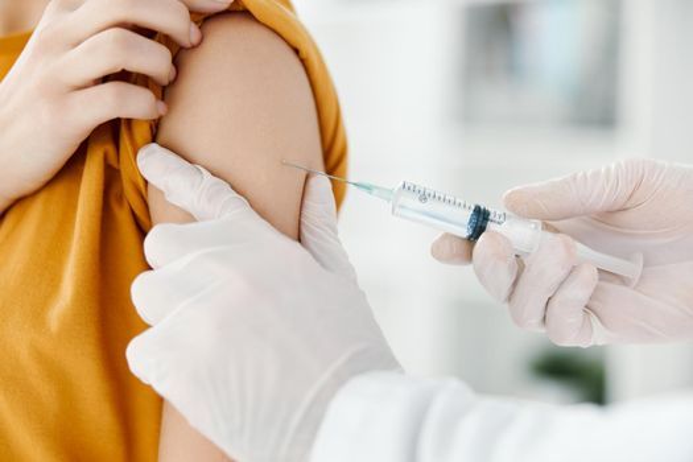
In real life, the syringe located at (479, 222) is about 16.1 cm long.
Edge to edge, the syringe located at (479, 222) spans 1.4 cm.
A ruler laid along the syringe needle located at (358, 185) would read about 4.9 cm.
In camera coordinates, the syringe needle located at (358, 185) has a depth of 51.7 cm.
In this image, the depth of the syringe located at (479, 222) is roughly 52.9 cm.
